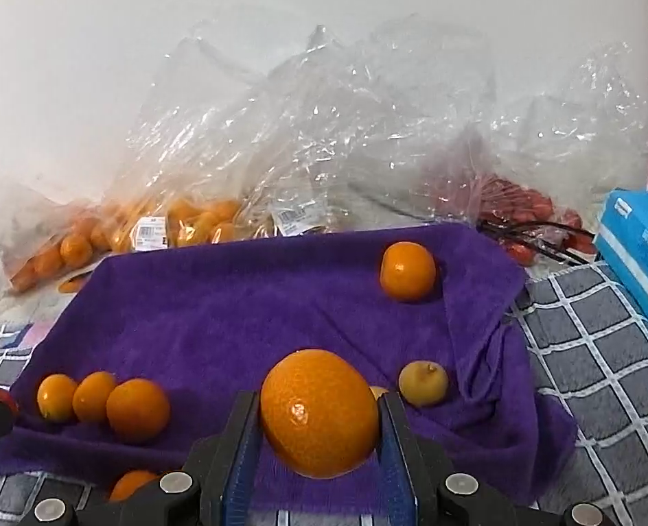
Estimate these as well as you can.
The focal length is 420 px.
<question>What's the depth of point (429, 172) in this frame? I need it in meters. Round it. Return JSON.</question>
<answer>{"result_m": 0.33}</answer>
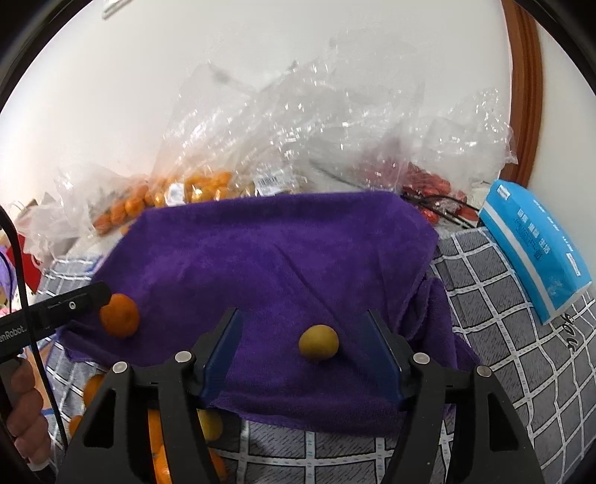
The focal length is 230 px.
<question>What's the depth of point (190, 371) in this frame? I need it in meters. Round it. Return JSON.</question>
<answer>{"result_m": 0.07}</answer>
